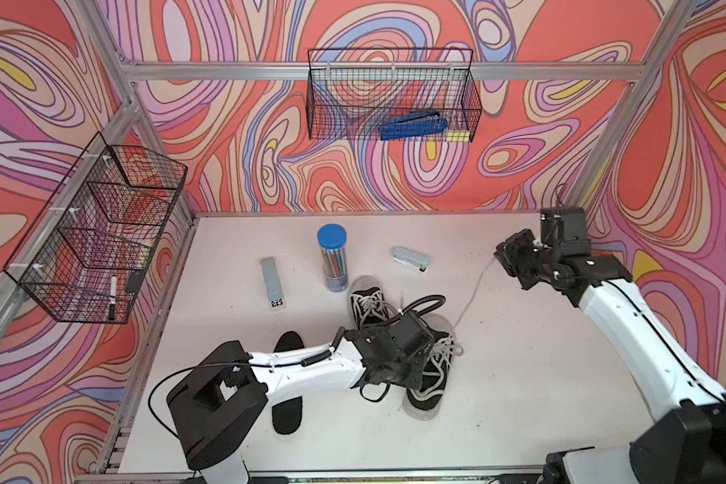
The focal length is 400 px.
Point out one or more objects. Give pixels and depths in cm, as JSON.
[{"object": "grey blue stapler", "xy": [416, 262], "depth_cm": 106.4}, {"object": "blue object in basket", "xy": [431, 123], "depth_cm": 88.2}, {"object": "grey remote control", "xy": [274, 289], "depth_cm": 97.6}]
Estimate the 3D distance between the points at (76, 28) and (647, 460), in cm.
117.3
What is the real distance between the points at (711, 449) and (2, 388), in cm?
96.6
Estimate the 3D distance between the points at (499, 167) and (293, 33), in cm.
66.0
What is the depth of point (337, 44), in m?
0.891
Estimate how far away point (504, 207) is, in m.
1.259
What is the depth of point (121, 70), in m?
0.884
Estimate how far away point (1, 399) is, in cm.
61.9
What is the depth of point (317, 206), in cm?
124.5
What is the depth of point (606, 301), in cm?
52.4
